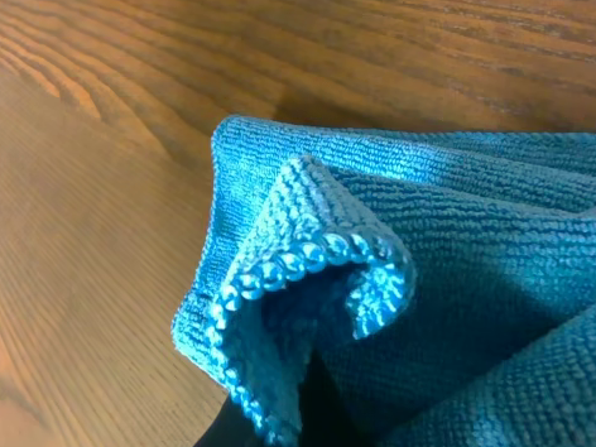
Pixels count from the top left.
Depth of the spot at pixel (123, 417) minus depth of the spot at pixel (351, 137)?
The gap is 75 millimetres.
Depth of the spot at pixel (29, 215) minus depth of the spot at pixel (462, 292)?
The gap is 191 millimetres.
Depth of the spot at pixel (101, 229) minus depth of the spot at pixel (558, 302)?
The gap is 149 millimetres.
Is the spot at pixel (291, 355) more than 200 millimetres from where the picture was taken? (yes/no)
No
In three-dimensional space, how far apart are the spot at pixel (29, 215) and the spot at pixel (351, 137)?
Roughly 262 millimetres in a straight line.
